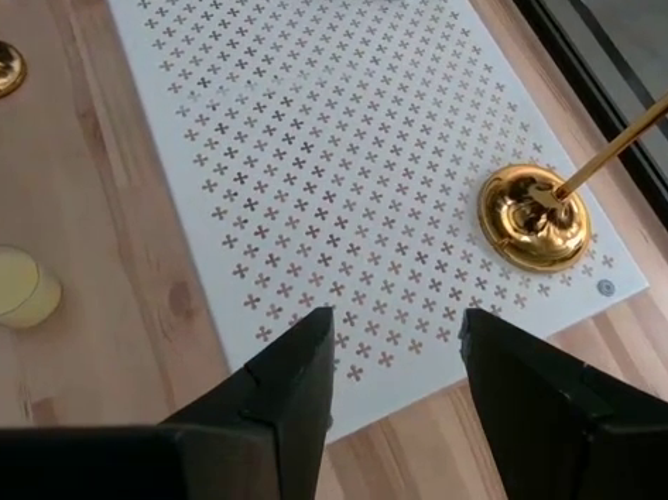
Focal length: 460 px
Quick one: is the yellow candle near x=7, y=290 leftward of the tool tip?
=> yes
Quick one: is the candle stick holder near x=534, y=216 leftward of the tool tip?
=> no
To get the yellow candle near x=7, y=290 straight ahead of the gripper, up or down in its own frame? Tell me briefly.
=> It's down.
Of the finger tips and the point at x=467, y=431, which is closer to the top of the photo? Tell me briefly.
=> The finger tips are closer to the top edge than the point at x=467, y=431.
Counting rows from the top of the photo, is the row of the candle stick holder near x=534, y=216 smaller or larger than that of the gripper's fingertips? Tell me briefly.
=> The row number is smaller for the candle stick holder near x=534, y=216.
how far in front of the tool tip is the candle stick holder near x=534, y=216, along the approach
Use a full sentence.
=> Along where the gripper points, the separation between its tips and the candle stick holder near x=534, y=216 is 142 mm.
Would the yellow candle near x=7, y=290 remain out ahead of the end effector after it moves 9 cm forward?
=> yes
